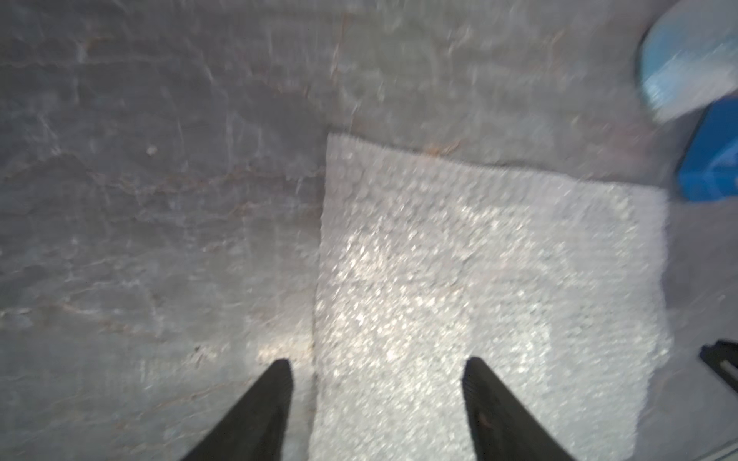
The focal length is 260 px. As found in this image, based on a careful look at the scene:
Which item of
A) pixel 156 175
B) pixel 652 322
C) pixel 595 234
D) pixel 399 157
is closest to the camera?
pixel 156 175

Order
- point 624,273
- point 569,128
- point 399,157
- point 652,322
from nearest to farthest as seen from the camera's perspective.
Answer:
point 399,157
point 569,128
point 624,273
point 652,322

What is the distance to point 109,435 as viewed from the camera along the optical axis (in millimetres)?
142

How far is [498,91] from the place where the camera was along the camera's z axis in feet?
0.679

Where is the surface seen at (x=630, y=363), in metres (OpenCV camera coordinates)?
(0.304, 0.150, 0.303)

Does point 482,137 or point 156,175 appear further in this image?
point 482,137

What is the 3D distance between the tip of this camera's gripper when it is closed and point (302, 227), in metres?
0.098

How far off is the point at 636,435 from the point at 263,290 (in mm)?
474

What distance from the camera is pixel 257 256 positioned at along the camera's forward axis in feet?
0.521

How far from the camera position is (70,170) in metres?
0.127

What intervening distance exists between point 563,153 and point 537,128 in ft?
0.124

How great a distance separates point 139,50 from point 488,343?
30.1 centimetres

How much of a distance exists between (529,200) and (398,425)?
0.207 meters

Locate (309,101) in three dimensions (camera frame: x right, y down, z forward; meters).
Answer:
(-0.038, -0.073, 0.161)

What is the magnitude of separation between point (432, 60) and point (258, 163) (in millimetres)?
139

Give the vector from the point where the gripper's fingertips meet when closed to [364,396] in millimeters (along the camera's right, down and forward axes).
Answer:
(-5, 66, 96)

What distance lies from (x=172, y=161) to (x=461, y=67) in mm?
200

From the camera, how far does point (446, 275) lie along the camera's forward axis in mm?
206

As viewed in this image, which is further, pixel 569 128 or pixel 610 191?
pixel 610 191

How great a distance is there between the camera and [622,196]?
0.886ft

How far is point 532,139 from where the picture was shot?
223 mm

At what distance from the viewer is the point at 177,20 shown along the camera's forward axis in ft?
0.446

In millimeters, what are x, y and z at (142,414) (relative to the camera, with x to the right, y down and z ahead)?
(-130, 99, 146)

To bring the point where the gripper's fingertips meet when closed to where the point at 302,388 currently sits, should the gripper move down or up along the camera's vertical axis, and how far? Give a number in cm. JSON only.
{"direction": "down", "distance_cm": 5.2}

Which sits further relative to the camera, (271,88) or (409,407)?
(409,407)

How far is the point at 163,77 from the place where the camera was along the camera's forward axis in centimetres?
13.6

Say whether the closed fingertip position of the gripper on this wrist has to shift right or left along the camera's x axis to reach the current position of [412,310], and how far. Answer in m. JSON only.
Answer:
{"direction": "right", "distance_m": 0.032}
